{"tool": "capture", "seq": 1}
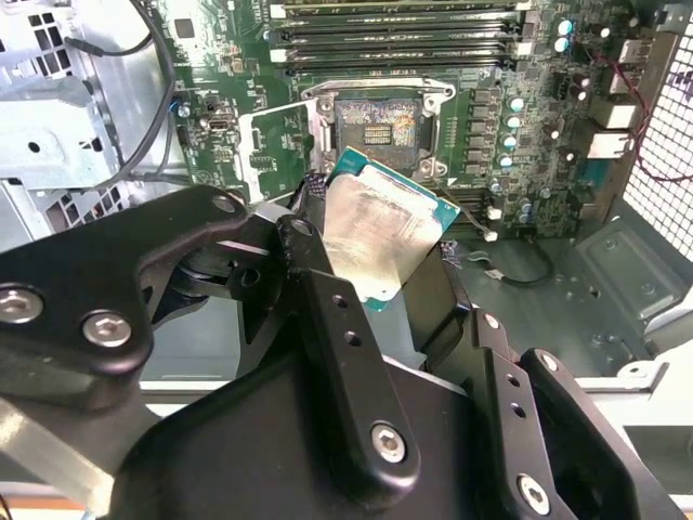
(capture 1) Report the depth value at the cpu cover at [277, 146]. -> about 31.0 cm
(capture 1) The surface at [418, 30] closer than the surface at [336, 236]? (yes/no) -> no
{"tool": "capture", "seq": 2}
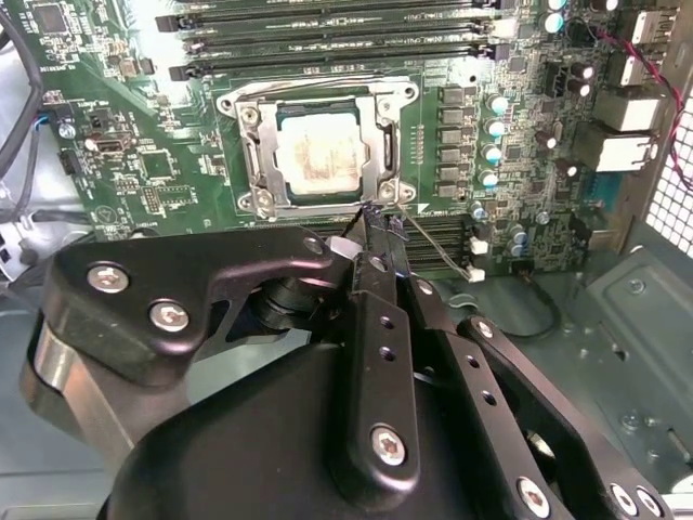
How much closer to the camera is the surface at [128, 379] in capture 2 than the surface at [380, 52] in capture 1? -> 20.4 cm
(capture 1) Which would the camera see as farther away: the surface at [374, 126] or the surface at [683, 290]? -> the surface at [374, 126]
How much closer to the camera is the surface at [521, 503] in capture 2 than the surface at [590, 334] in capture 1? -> 20.2 cm
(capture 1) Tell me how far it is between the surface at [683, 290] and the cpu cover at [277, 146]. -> about 26.1 cm
